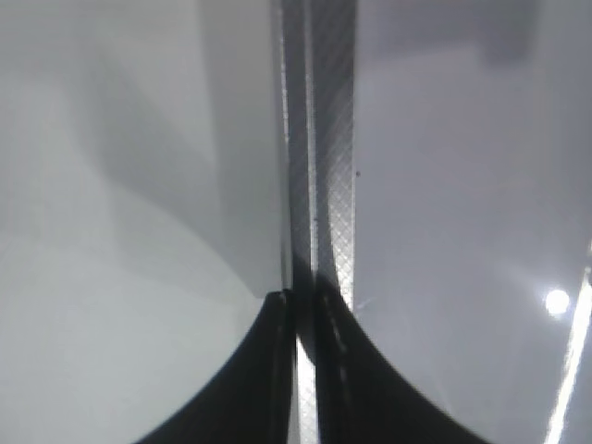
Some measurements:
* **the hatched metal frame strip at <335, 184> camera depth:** 12.5 centimetres
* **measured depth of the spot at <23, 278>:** 13.3 centimetres
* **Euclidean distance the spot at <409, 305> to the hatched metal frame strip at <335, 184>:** 5.0 centimetres
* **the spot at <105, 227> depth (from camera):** 12.9 centimetres
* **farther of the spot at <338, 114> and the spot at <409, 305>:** The spot at <409, 305>
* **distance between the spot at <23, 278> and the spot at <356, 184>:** 10.0 centimetres
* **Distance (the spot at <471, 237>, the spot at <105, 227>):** 10.7 centimetres
